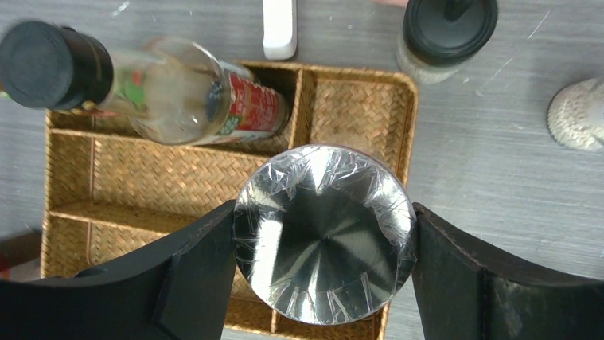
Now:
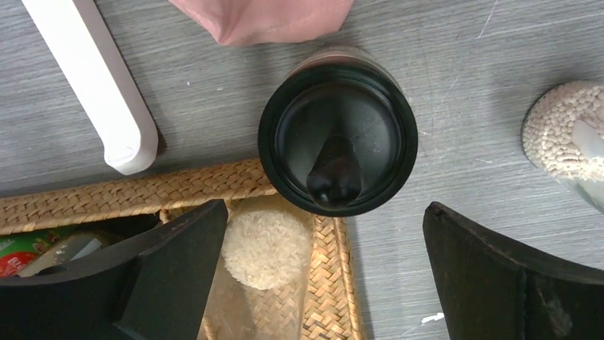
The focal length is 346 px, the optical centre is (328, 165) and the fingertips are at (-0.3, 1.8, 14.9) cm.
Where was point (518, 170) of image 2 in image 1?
[540, 139]
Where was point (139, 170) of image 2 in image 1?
[280, 58]
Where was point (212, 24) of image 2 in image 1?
out of view
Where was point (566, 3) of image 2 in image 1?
[589, 30]
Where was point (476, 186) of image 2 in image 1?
[507, 145]
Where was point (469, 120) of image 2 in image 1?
[512, 92]
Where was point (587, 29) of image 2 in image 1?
[601, 50]
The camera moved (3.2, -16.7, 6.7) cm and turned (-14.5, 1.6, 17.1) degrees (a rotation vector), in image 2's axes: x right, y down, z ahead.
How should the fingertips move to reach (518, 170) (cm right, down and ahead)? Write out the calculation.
Match in image 1: (540, 139)
Lens distortion: small
Corrected for the turn = (540, 139) rotated by (14.5, -1.6, -17.1) degrees = (511, -16)
Parallax in y = -16 − 170 = -186 px
Pixels from centre = -16 − 165 = -181 px
Depth = (focal length × move down − pixels from centre × move ahead) / parallax = (346 × (-16.7) − (-181) × 6.7) / (-186) = (-5778.2 − (-1212.7)) / (-186) = -4565.5 / (-186) = 24.5 cm
Right of the camera ≈ 13.6 cm
Down from the camera ≈ 0.3 cm
From the fingertips = (right, down, depth) − fingertips = (13.6, 0.3, 24.5) − (-0.3, 1.8, 14.9) = (13.9, -1.5, 9.6) cm
Between the fingers? no
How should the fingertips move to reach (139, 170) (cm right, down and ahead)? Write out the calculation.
Match in image 1: (280, 58)
Lens distortion: small
Corrected for the turn = (280, 58) rotated by (14.5, -1.6, -17.1) degrees = (217, -24)
Parallax in y = -24 − 170 = -194 px
Pixels from centre = -24 − 165 = -189 px
Depth = (focal length × move down − pixels from centre × move ahead) / parallax = (346 × (-16.7) − (-189) × 6.7) / (-194) = (-5778.2 − (-1266.3)) / (-194) = -4511.9 / (-194) = 23.3 cm
Right of the camera = (x − centre x) × depth / focal length = (139 − 328) × 23.3 / 346 = -12.7 cm
Down from the camera = (y − centre y) × depth / focal length = (170 − 165) × 23.3 / 346 = 0.3 cm
From the fingertips = (right, down, depth) − fingertips = (-12.7, 0.3, 23.3) − (-0.3, 1.8, 14.9) = (-12.4, -1.5, 8.4) cm
Between the fingers? no
